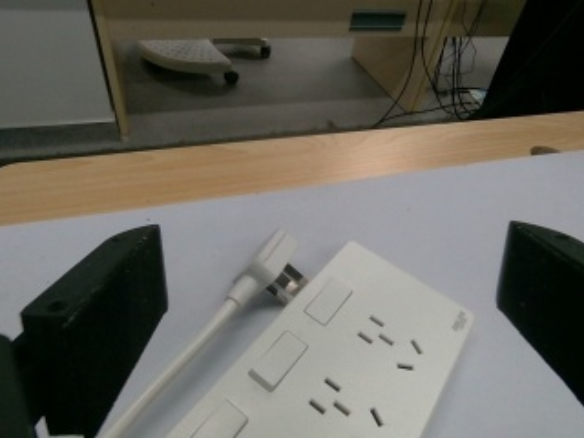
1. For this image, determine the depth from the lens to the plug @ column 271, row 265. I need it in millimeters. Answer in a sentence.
The estimated depth of the plug @ column 271, row 265 from the camera is 218 mm.
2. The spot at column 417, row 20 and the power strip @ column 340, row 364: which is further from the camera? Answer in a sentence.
Ranking the spot at column 417, row 20 and the power strip @ column 340, row 364 by depth, the farther comes out as the spot at column 417, row 20.
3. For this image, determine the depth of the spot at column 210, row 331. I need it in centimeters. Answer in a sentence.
The estimated depth of the spot at column 210, row 331 from the camera is 19.7 cm.
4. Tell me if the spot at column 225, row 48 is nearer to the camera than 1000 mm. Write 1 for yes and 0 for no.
0
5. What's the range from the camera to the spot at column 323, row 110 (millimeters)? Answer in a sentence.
The spot at column 323, row 110 appears at a camera distance of 1663 mm.
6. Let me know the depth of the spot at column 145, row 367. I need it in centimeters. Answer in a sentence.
The depth of the spot at column 145, row 367 is 20.2 cm.
